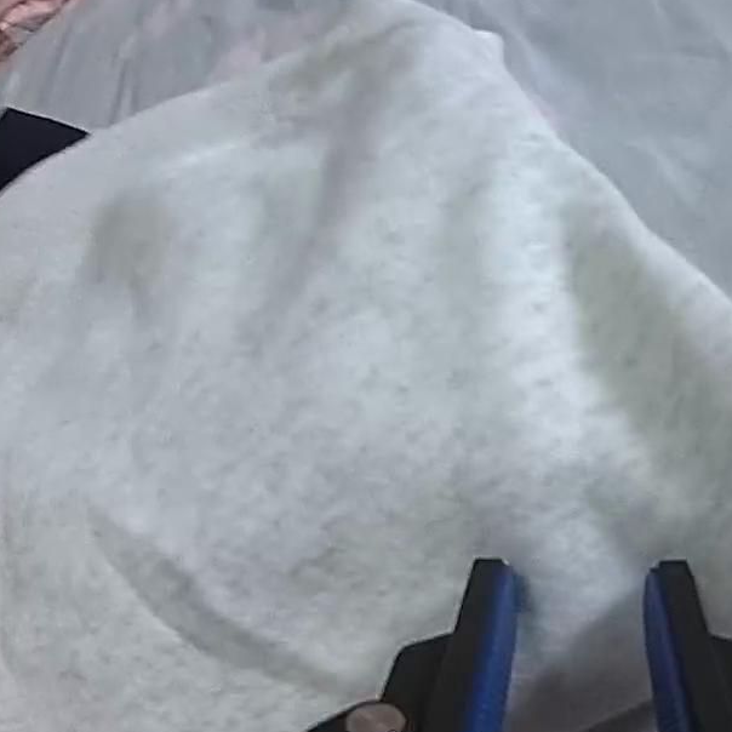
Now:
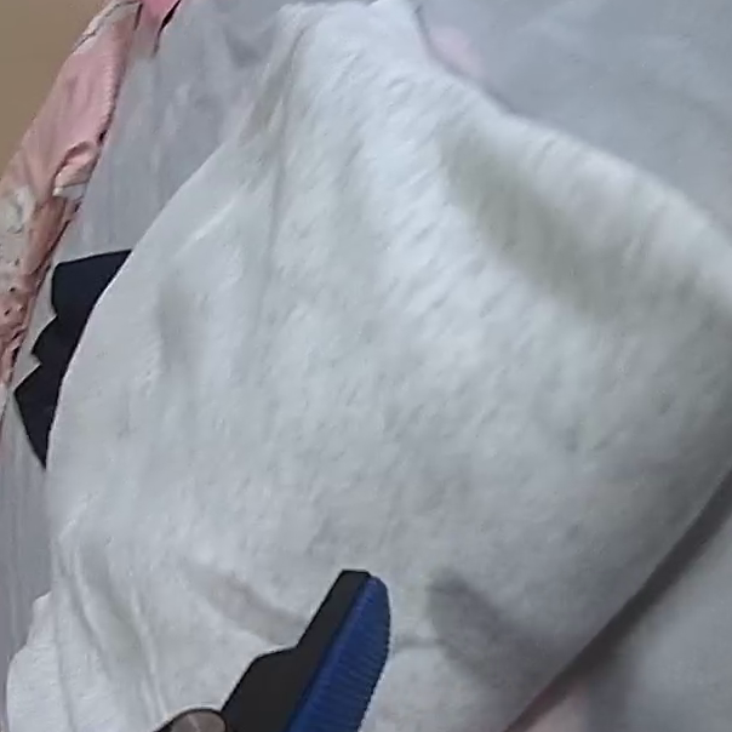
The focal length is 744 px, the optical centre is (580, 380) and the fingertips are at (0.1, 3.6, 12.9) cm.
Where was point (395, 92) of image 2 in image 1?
[530, 147]
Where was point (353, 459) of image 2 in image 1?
[395, 498]
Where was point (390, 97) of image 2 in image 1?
[525, 149]
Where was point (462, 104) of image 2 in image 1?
[602, 197]
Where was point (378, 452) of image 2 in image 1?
[428, 503]
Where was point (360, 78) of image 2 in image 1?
[495, 112]
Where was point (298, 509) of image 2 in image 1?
[300, 523]
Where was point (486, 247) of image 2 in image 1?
[602, 352]
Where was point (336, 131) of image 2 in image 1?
[459, 152]
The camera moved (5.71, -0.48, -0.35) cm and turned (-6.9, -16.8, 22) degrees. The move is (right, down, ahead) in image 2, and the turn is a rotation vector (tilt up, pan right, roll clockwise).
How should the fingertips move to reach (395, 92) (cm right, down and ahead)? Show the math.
Match in image 1: (530, 147)
Lens distortion: significant, but it mostly cancels in the depth
Corrected for the turn = (530, 147) rotated by (6.9, 16.8, -22) degrees = (641, 40)
Parallax in x = 641 - 395 = 246 px
Pixels from centre = 641 - 580 = 61 px
Depth = (focal length · move right - pixels from centre · move ahead) / parallax = (744 · 5.71 - 61 · (-0.35)) / 246 = (4248.24 - (-21.35)) / 246 = 4269.59 / 246 = 17.4 cm
Right of the camera ≈ -4.7 cm
Down from the camera ≈ -7.3 cm
From the fingertips = (right, down, depth) - fingertips = (-4.7, -7.3, 17.4) - (0.1, 3.6, 12.9) = (-4.8, -10.9, 4.5) cm
Between the fingers? no
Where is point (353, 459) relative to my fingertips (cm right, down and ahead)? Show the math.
Match in image 1: (395, 498)
Lens distortion: small
Corrected for the turn = (395, 498) rotated by (6.9, 16.8, -22) degrees = (651, 425)
Parallax in x = 651 - 353 = 298 px
Pixels from centre = 651 - 580 = 71 px
Depth = (focal length · move right - pixels from centre · move ahead) / parallax = (744 · 5.71 - 71 · (-0.35)) / 298 = (4248.24 - (-24.85)) / 298 = 4273.09 / 298 = 14.3 cm
Right of the camera ≈ -4.5 cm
Down from the camera ≈ 1.6 cm
From the fingertips = (right, down, depth) - fingertips = (-4.5, 1.6, 14.3) - (0.1, 3.6, 12.9) = (-4.6, -2.0, 1.4) cm
Between the fingers? no
